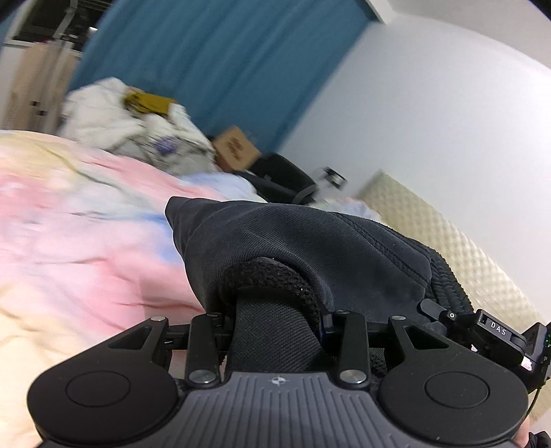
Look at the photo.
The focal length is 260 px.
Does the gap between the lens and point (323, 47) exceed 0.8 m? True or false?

True

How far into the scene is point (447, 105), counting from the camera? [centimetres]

Its depth is about 125.1 cm.

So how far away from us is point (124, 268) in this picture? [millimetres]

Estimated at 391 mm.

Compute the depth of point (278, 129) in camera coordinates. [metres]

I'd estimate 2.035 m.

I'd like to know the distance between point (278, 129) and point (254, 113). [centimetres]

My estimate is 28.2 cm.

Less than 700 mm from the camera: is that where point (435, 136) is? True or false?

False

